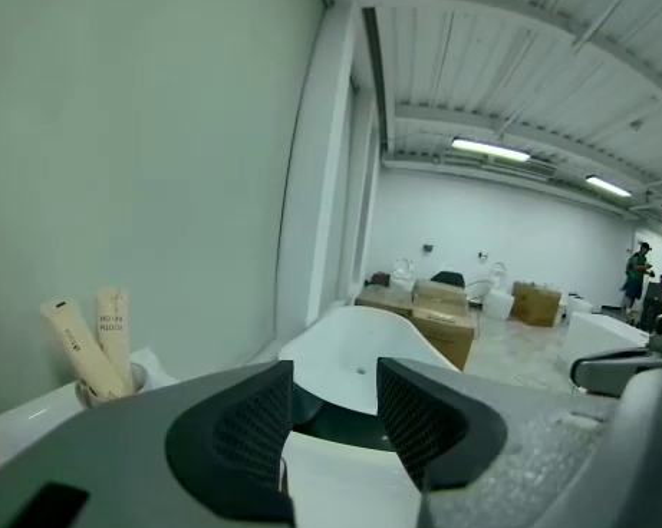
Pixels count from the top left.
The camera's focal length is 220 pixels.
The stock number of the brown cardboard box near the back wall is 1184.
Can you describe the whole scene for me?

It's a view past dark gripper fingers into a bright, white-walled room with exposed ceiling beams and lit ceiling lights. A smooth white basin sits in the middle, with two slim paper packets in a holder to the left. Cardboard boxes and white objects are scattered toward the back, and someone stands far off on the right.

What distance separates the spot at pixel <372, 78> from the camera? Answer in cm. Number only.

175

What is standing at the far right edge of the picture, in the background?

A person

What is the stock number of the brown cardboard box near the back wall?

Its stock number is 1184.

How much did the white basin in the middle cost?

I can't tell its price from the photo.

